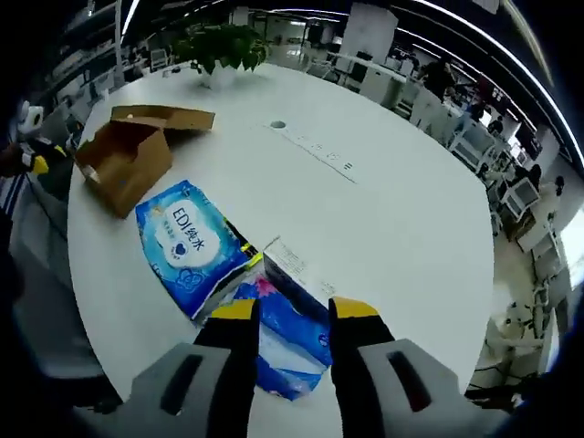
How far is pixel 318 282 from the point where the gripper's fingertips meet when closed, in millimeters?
56

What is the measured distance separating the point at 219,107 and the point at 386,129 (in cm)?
55.8

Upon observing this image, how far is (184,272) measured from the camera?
0.19 m

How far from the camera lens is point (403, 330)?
0.678ft

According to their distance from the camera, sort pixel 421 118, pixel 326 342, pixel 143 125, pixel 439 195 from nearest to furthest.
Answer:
pixel 326 342, pixel 143 125, pixel 439 195, pixel 421 118

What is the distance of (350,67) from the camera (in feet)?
10.30

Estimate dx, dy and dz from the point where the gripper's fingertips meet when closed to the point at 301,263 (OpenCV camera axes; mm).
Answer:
(-2, -7, 63)

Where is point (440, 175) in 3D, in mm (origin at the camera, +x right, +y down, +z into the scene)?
(455, -124, 456)

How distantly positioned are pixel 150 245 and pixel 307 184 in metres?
0.28

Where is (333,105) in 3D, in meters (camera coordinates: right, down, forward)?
(0.146, -0.398, 0.601)

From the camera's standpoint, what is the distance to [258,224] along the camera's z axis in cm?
28.3

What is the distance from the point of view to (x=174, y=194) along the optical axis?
9.90 inches

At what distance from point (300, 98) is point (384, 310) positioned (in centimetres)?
68.0

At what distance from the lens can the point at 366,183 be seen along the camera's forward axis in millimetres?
369

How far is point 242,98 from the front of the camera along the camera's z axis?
556mm

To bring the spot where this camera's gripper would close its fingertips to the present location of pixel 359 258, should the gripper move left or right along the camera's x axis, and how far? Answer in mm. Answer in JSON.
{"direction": "right", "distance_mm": 89}

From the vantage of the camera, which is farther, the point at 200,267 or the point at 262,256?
the point at 262,256

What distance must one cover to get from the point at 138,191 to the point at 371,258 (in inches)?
16.42

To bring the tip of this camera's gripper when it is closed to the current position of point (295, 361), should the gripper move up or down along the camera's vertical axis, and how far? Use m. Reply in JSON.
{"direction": "down", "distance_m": 0.074}

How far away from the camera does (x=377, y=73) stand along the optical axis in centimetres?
207.3

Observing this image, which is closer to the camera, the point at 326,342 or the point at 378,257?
the point at 326,342

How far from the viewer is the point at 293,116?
0.50 m

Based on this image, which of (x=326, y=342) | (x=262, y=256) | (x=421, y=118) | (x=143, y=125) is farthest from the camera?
(x=421, y=118)

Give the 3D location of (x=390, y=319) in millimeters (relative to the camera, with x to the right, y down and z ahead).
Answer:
(137, 147, 217)

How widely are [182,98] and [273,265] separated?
2.462 feet

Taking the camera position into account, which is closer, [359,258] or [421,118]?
[359,258]

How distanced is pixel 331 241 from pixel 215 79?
0.74 meters
